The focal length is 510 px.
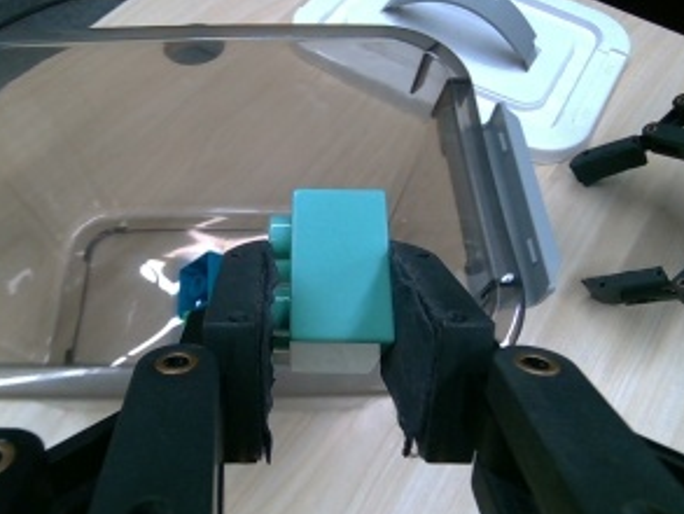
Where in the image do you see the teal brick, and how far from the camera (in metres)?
(342, 262), 0.102 metres

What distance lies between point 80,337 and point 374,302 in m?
0.24

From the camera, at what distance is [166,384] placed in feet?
0.21

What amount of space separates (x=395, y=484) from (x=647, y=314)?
185 millimetres

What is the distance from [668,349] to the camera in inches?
12.41

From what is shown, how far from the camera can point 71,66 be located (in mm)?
224

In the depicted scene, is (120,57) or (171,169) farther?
(171,169)

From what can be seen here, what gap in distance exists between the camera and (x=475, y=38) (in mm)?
414

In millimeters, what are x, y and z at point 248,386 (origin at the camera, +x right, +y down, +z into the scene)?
(-14, 20, 75)

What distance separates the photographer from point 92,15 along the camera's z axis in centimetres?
130.7

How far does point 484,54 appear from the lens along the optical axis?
40.5 cm

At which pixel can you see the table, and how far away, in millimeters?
(605, 365), 306 millimeters

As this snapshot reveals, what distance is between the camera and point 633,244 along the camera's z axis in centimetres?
34.7

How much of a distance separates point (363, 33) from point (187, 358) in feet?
0.66

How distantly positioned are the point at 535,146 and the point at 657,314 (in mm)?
129

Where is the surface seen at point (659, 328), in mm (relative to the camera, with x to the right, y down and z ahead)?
(185, 42, 321)

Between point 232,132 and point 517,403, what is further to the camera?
point 232,132

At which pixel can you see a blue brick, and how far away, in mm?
(197, 286), 279 mm

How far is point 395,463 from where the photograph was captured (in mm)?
268

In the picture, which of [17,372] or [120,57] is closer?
[17,372]
